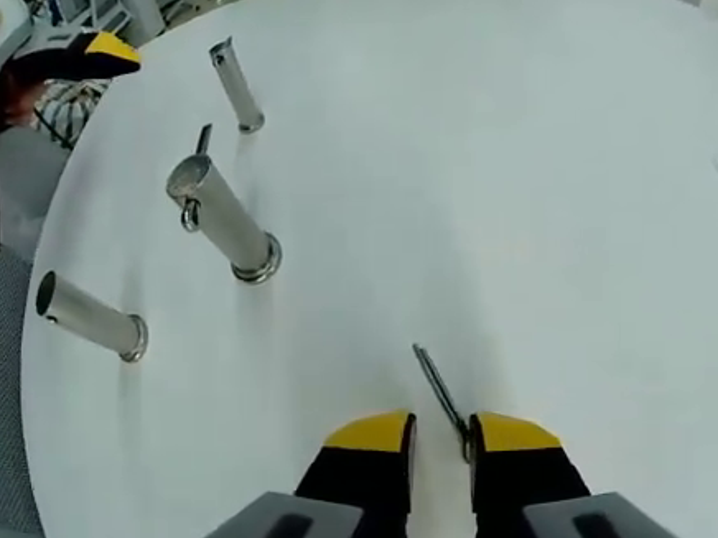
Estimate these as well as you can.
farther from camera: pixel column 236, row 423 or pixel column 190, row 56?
pixel column 190, row 56
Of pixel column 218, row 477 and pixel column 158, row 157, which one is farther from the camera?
pixel column 158, row 157
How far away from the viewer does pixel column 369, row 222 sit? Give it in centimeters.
approximately 17 cm
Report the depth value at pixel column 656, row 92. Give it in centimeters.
approximately 19 cm
